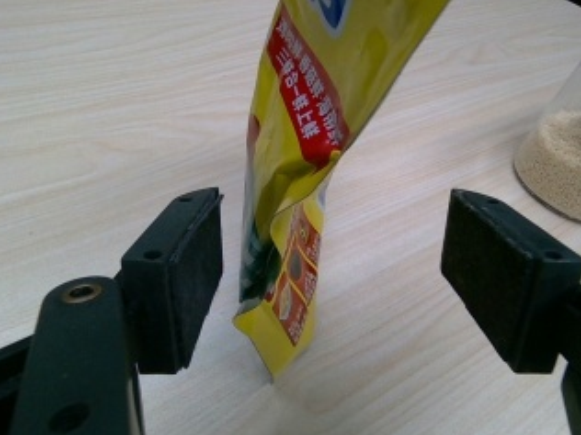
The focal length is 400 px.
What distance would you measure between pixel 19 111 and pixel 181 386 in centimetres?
19.6

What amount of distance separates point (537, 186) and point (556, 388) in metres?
0.126

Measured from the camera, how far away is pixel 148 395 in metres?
0.151

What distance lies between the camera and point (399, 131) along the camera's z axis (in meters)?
0.279

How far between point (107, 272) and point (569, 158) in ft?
0.832

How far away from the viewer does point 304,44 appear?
0.260ft

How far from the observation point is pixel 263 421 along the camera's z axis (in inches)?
5.92

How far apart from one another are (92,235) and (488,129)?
0.904 feet

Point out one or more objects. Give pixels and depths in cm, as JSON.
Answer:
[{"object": "pouch", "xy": [306, 116], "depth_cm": 7.7}]

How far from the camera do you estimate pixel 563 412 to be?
16.6cm

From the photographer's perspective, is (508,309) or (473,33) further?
(473,33)

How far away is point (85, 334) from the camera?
6.3cm

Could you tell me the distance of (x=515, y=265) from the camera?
0.076 meters

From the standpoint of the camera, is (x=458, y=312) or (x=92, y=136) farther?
(x=92, y=136)

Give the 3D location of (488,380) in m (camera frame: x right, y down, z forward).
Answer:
(0.087, 0.072, 0.171)

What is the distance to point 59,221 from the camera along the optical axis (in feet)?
0.643

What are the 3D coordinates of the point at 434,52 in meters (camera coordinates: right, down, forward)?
(0.136, -0.155, 0.368)

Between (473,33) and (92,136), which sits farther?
(473,33)
